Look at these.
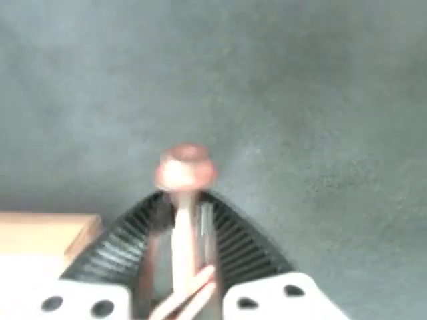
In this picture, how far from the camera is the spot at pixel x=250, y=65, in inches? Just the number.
6.5
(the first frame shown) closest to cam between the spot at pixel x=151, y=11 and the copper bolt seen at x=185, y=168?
copper bolt seen at x=185, y=168
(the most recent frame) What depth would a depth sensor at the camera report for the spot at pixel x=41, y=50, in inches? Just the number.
6.7
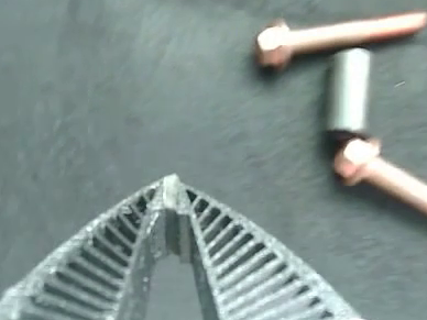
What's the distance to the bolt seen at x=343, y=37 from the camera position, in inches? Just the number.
7.8
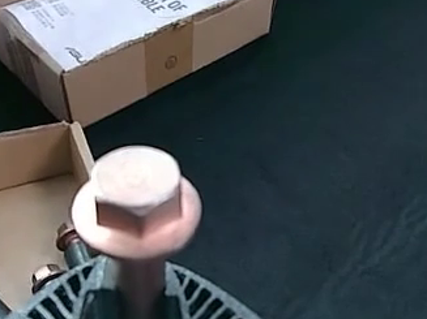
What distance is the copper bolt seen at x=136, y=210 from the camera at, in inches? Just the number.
3.7
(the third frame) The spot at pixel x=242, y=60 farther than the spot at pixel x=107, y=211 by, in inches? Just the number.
14.0
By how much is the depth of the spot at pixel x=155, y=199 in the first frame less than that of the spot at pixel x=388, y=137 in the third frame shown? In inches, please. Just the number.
11.5
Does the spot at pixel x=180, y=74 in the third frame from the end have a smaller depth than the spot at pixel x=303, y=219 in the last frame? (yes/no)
Yes.
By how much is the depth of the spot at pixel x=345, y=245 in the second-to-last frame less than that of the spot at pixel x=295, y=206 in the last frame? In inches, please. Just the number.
6.5
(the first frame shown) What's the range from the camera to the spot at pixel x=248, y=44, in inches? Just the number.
6.3
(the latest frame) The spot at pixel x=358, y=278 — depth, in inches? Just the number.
13.0
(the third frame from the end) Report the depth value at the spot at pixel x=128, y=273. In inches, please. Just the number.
3.3
